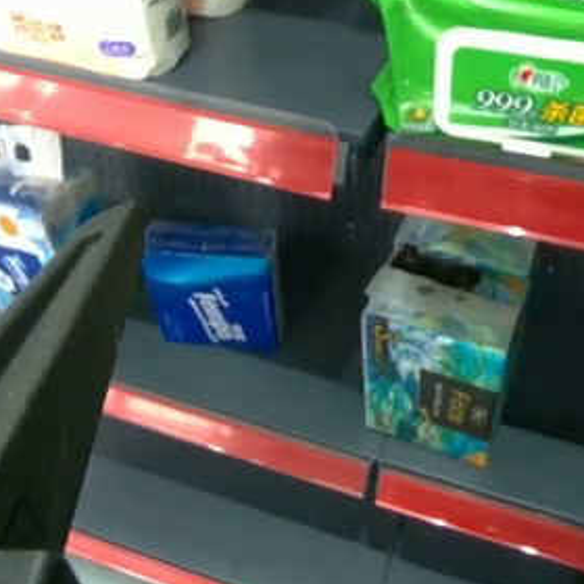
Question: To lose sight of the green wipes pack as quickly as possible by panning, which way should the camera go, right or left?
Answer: left

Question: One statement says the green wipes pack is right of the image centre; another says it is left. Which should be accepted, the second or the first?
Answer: the first

